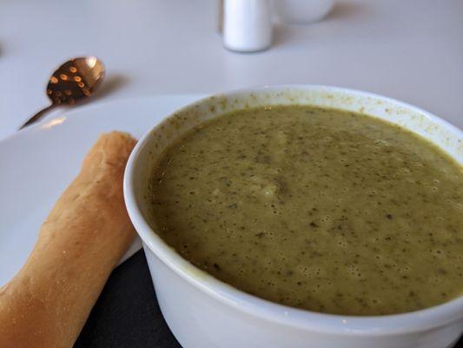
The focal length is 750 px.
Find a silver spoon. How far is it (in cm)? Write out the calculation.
Pixel: (71, 83)
Edge pixels: (19, 127), (100, 60)
Size in pixels = √((100 - 19)² + (127 - 60)²) = 105 px
Real size ≈ 8.0 cm
Depth = focal length · real size / size in pixels = 750 · 8.0 / 105 = 57.1 cm
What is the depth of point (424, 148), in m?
0.45
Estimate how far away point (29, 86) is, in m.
0.59
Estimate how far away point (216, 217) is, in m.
0.40
